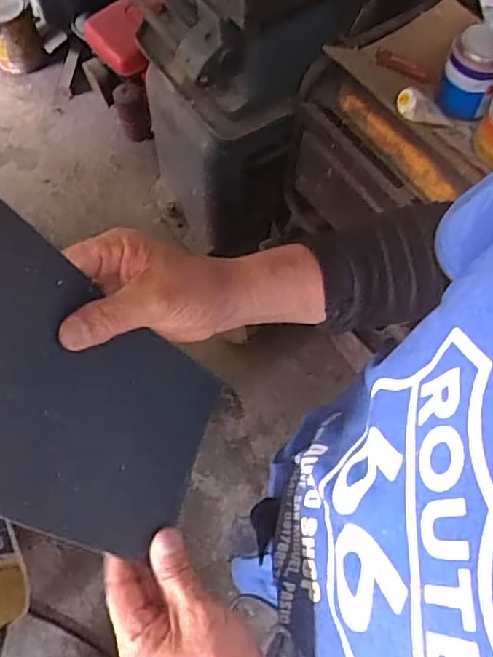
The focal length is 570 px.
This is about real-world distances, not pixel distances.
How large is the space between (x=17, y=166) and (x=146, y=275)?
5.526ft

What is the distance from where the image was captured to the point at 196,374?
0.414 m

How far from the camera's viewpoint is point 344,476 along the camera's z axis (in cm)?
35.0

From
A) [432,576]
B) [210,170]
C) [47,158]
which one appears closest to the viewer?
[432,576]

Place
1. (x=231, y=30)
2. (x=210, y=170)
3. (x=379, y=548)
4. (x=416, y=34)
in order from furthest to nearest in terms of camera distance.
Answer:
(x=210, y=170) > (x=416, y=34) > (x=231, y=30) > (x=379, y=548)

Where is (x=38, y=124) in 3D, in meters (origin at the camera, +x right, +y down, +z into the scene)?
(-0.687, -0.675, 1.852)

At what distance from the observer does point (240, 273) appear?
1.237 feet

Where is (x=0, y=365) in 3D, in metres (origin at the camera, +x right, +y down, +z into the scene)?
(-0.133, 0.020, 0.308)

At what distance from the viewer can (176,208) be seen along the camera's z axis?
163.7 cm

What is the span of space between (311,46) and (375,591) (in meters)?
1.122

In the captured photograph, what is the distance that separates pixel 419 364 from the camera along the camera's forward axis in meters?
0.300

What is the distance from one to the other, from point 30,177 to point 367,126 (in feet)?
3.824

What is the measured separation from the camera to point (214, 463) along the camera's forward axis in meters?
1.430

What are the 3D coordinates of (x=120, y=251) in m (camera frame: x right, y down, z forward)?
(-0.077, -0.047, 0.347)

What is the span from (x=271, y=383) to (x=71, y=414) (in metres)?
1.184

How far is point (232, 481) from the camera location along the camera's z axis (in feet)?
4.668

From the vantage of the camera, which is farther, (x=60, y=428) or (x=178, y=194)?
(x=178, y=194)

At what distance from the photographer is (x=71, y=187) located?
1.772m

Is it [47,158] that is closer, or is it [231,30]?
[231,30]

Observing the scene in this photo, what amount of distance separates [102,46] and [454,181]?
3.408ft

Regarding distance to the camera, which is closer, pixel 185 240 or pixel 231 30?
pixel 231 30

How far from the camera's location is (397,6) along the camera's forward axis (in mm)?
1520

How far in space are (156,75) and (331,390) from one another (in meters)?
0.901
